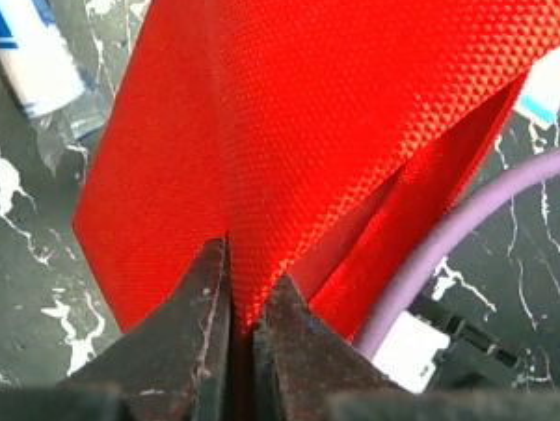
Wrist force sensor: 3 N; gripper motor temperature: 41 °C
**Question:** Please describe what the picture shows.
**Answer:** A dark gripper is at a red, textured fabric item above a black surface with white marbling, with a curved purple tube-like object and several partly visible white items around it.

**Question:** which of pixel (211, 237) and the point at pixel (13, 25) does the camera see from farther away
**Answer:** The point at pixel (13, 25)

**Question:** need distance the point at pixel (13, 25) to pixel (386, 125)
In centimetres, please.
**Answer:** 25.1 cm

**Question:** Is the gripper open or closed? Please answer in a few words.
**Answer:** It appears closed.

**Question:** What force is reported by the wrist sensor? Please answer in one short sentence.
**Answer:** The wrist sensor reports a force of 3 N.

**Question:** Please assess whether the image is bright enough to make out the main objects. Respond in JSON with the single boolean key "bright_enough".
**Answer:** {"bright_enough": true}

